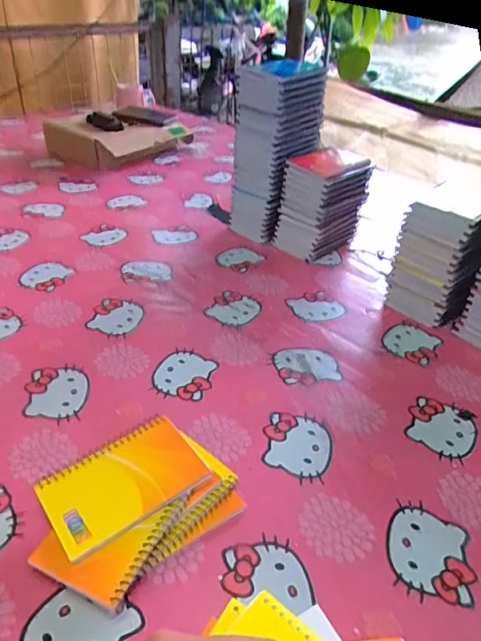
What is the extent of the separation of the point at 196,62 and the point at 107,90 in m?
0.770

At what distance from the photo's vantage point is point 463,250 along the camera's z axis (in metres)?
0.645

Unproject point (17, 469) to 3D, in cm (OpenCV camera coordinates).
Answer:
(-21.6, 14.4, 48.2)

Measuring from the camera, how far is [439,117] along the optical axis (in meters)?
1.727

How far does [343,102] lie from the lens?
1.952m

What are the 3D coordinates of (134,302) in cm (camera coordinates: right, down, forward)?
(-15.6, -2.6, 73.3)

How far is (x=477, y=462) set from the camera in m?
0.524

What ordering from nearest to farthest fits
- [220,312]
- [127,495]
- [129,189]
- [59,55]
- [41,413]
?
[127,495] < [41,413] < [220,312] < [129,189] < [59,55]

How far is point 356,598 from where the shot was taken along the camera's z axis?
15.71 inches

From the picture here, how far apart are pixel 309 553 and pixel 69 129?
105.9 centimetres

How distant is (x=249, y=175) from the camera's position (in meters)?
0.879

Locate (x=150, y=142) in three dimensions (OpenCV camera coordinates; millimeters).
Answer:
(-226, -447, 1252)

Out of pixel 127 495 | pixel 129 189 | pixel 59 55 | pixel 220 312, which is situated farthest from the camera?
pixel 59 55

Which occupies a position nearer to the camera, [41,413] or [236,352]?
[41,413]

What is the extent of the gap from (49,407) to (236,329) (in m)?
0.265

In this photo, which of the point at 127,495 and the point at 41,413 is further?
the point at 41,413

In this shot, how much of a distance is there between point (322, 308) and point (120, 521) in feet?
1.443

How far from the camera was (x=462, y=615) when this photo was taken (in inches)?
15.45

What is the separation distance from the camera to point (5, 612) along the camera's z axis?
37.4 centimetres

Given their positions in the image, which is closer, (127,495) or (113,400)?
(127,495)

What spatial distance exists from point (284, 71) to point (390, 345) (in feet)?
1.562

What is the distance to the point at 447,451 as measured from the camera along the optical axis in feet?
1.753

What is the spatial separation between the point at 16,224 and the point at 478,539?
0.896 m
